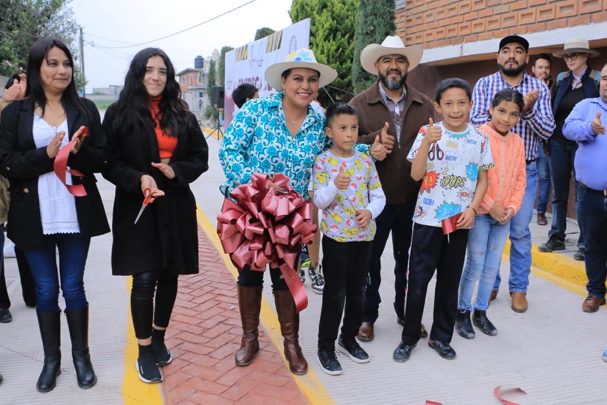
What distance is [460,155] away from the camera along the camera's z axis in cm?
371

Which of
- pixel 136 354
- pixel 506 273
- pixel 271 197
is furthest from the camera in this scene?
pixel 506 273

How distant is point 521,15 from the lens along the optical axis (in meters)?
7.27

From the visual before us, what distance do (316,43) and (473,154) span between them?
34.6 ft

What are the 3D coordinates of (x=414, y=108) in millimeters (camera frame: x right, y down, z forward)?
(804, -682, 4113)

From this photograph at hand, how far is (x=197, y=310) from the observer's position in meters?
4.77

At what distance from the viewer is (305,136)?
361 cm

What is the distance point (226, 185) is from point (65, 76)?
1.15 m

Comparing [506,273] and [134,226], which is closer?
[134,226]

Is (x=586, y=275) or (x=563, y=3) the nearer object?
(x=586, y=275)

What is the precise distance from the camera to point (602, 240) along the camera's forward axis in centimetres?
462

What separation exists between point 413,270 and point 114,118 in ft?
7.12

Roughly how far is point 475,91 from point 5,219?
372cm

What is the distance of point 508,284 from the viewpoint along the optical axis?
5.32m

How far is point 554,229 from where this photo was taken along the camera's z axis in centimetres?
614

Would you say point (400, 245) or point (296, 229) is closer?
point (296, 229)

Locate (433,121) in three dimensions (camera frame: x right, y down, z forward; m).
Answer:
(0.91, -0.57, 3.99)

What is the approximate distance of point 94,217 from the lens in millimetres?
3487

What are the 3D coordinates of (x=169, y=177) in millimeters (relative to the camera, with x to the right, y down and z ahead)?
(-804, -150, 3439)

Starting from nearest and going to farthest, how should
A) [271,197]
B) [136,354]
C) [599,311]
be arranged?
1. [271,197]
2. [136,354]
3. [599,311]

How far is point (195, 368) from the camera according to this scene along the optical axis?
147 inches

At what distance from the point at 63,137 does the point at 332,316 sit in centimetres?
195

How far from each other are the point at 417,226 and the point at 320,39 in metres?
10.4
